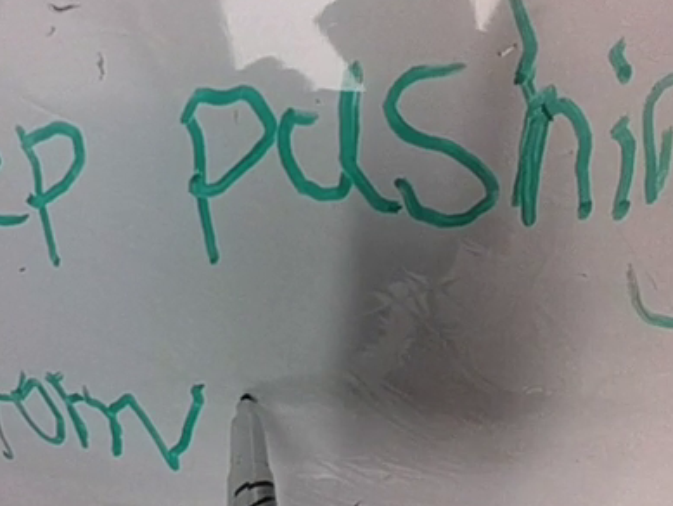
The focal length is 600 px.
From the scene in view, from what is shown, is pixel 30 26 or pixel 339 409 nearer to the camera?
pixel 30 26

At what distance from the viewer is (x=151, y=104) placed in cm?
11.8

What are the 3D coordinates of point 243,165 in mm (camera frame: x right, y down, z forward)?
(-19, -18, 122)

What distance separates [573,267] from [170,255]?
0.090 meters

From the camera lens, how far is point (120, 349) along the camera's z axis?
5.79 inches

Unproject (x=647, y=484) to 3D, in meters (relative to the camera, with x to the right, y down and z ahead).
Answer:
(0.091, 0.063, 0.147)

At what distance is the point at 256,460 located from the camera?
11.9cm

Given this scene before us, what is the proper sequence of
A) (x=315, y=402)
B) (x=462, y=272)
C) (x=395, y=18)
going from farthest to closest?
(x=315, y=402)
(x=462, y=272)
(x=395, y=18)

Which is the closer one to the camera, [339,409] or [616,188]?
[616,188]

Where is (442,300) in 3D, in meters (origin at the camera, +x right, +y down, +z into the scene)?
(0.023, 0.010, 0.130)

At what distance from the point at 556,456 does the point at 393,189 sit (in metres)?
0.085

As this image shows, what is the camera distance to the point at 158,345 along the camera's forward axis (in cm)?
14.5

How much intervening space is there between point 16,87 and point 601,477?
0.589 feet

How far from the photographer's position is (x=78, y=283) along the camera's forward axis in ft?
0.459

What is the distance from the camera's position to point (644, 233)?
0.386ft

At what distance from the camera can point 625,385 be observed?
0.440 ft

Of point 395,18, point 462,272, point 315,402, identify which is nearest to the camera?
point 395,18

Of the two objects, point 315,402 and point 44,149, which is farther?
point 315,402

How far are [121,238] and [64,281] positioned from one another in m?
0.023

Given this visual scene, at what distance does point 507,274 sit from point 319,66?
0.058m

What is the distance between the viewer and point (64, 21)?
0.365 feet

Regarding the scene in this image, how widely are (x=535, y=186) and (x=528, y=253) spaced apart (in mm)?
15

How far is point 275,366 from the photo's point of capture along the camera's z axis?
14.4cm
